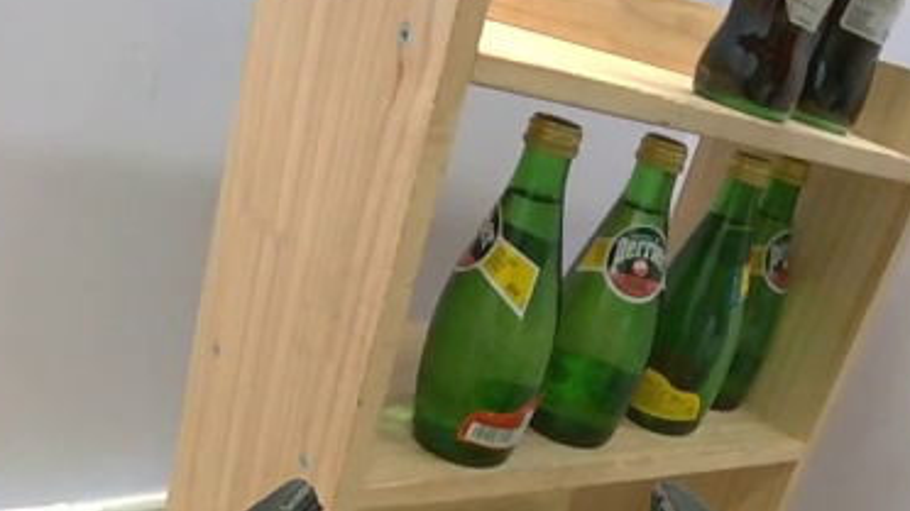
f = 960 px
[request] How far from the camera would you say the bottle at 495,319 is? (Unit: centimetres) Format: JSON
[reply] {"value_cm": 48.7}
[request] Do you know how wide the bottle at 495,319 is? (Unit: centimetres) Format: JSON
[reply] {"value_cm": 5.7}
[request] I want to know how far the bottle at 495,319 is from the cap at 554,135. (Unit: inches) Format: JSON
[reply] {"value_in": 3.7}
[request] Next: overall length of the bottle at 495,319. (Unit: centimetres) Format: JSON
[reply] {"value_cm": 18.6}
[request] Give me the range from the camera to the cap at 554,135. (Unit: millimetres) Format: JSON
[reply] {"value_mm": 468}
